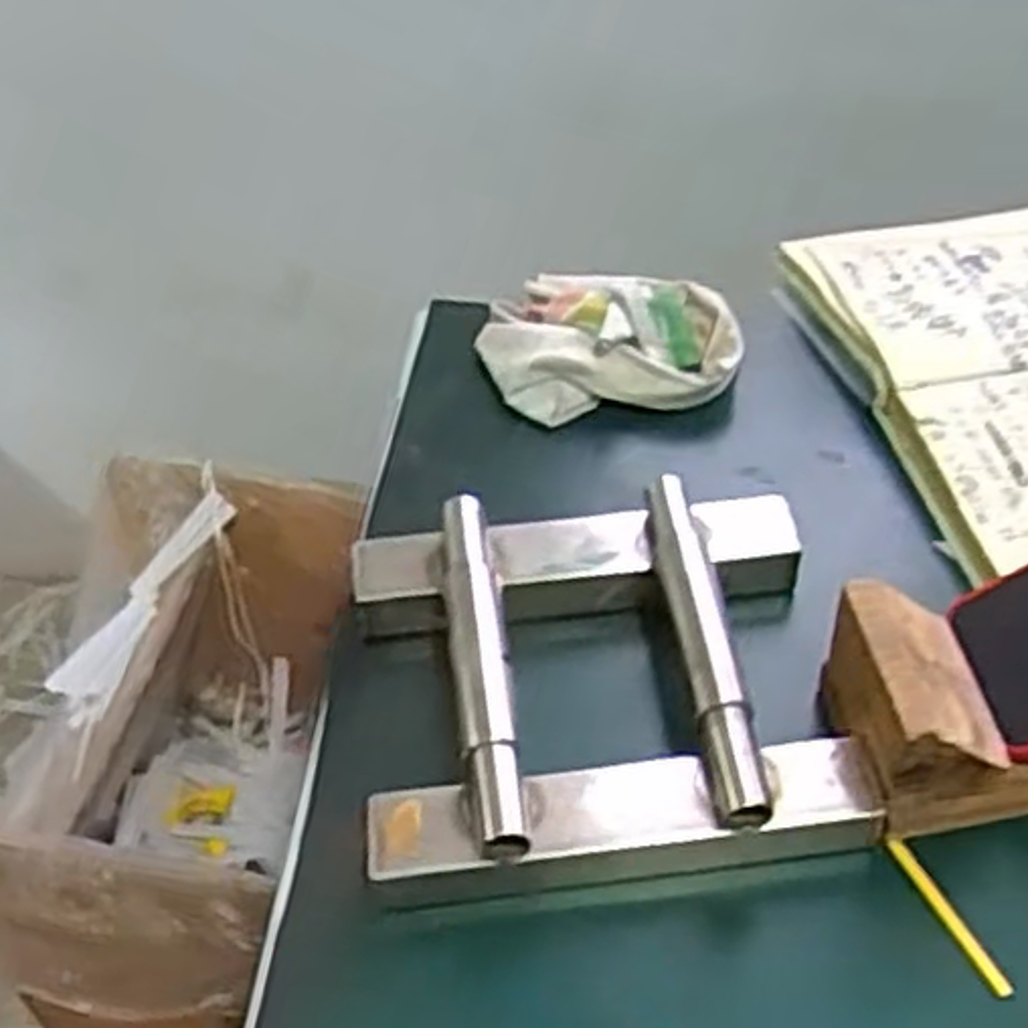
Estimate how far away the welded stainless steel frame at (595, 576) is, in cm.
55.1
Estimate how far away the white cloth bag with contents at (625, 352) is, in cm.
69.5
